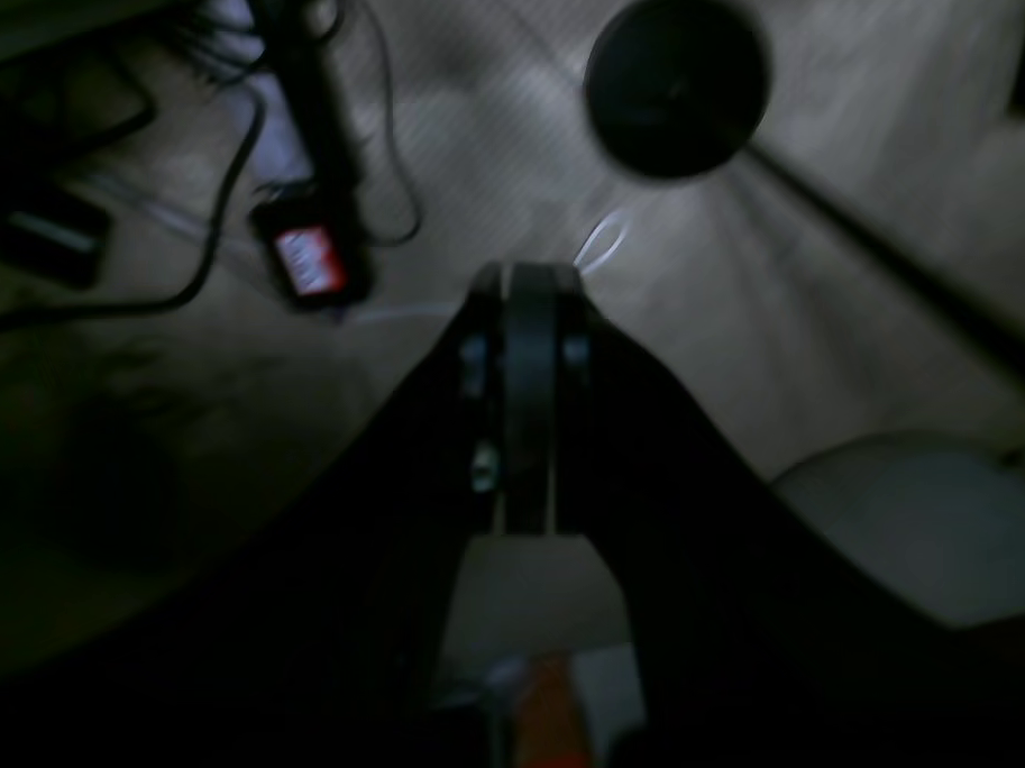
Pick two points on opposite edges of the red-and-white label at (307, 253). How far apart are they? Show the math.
Real size: about 7.4 cm
Opposite edges: (296, 229), (325, 292)
Size in pixels = sqrt((325 - 296)^2 + (292 - 229)^2) = 69 px
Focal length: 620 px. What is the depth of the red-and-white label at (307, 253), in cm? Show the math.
Depth = focal length * real size / size in pixels = 620 * 7.4 / 69 = 66.5 cm
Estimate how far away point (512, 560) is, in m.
1.170
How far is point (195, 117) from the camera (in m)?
0.639
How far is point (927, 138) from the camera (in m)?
0.779
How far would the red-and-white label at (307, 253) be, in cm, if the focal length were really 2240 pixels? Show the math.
Depth = focal length * real size / size in pixels = 2240 * 7.4 / 69 = 240.2 cm
